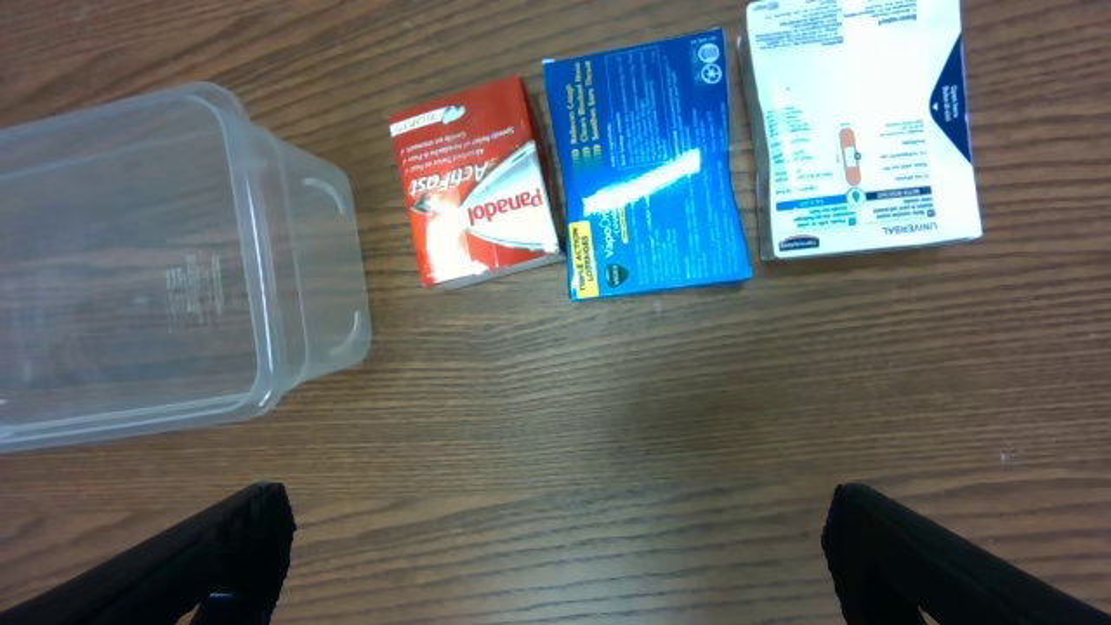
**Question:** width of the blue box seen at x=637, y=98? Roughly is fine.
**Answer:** 7 centimetres

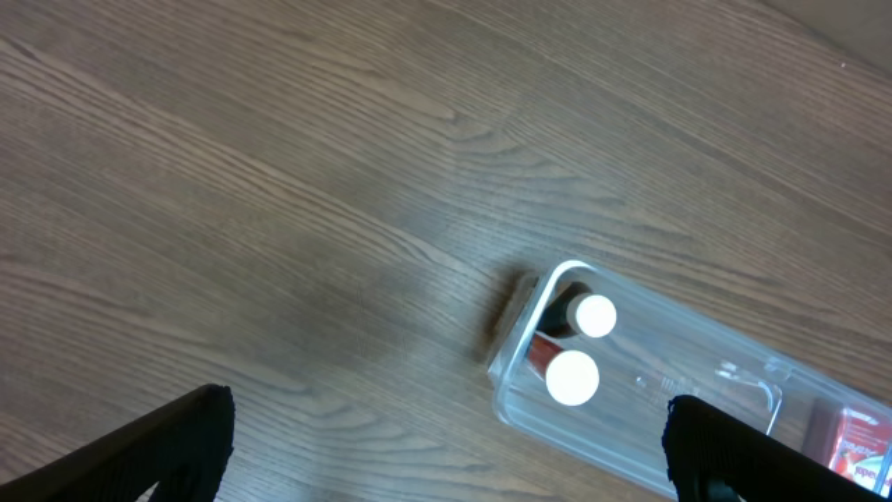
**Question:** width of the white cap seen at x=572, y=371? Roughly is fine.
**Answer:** 3 centimetres

